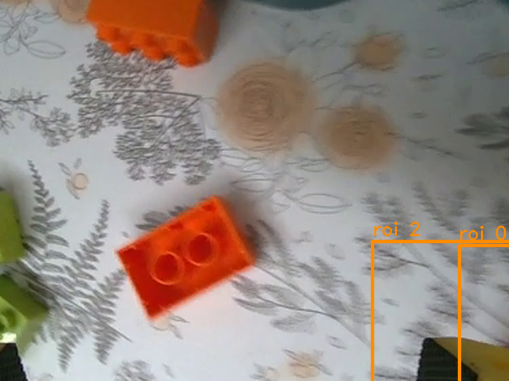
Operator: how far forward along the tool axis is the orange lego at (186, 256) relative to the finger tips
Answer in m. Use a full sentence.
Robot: For the fingertips to be even with the orange lego at (186, 256), the arm must advance 0.108 m.
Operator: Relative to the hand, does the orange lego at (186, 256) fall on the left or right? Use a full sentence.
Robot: Horizontally, the orange lego at (186, 256) is offset from the gripper to the left.
